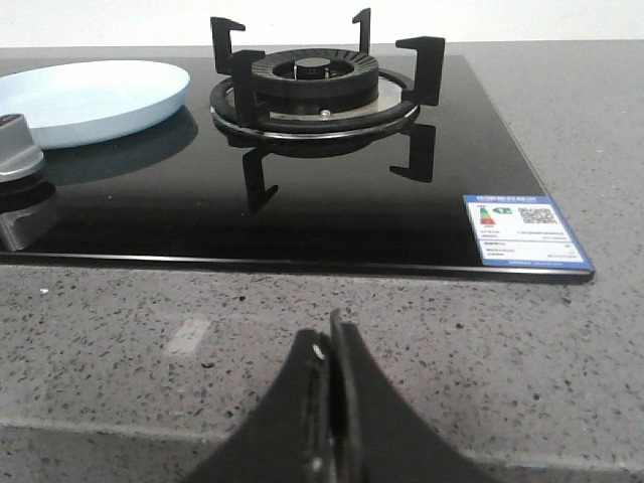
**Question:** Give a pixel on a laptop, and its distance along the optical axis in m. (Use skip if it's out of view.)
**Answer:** skip

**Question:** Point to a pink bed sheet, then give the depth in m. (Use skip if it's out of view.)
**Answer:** skip

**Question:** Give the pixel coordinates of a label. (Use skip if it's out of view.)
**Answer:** (523, 229)

